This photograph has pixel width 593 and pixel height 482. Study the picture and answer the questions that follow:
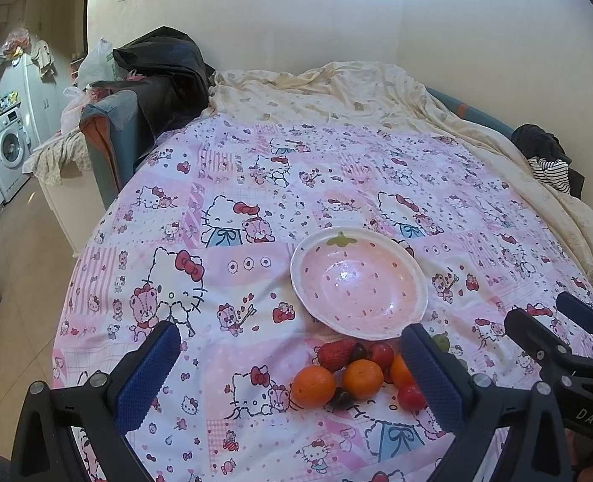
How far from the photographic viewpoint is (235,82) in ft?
3.995

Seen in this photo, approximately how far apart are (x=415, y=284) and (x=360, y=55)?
1.728 meters

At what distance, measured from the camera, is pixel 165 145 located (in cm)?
45.6

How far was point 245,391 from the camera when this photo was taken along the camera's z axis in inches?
8.42

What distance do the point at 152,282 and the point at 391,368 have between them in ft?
0.989

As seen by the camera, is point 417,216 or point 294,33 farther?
point 294,33

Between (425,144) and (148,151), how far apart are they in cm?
88.5

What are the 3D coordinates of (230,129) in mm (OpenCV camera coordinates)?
(-189, -326, 689)

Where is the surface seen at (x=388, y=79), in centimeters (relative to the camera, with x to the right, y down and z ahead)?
(56.1, -98.0, 127.6)

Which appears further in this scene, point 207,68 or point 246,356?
point 207,68

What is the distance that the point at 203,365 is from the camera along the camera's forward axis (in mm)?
226

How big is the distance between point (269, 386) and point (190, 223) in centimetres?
25.8

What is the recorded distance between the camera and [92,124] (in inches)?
13.07

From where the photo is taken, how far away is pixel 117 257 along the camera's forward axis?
11.45 inches

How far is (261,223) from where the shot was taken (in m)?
0.399

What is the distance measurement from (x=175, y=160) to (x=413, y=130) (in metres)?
0.978

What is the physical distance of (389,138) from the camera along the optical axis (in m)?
0.823

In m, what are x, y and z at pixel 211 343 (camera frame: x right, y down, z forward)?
(-0.089, 0.108, 0.247)

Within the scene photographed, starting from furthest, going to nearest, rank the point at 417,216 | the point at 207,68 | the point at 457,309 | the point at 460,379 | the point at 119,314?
the point at 207,68, the point at 417,216, the point at 457,309, the point at 119,314, the point at 460,379

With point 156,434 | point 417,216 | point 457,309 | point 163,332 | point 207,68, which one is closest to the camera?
point 163,332

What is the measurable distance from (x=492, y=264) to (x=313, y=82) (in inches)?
51.72

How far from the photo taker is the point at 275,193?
480 mm

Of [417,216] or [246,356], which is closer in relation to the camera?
[246,356]
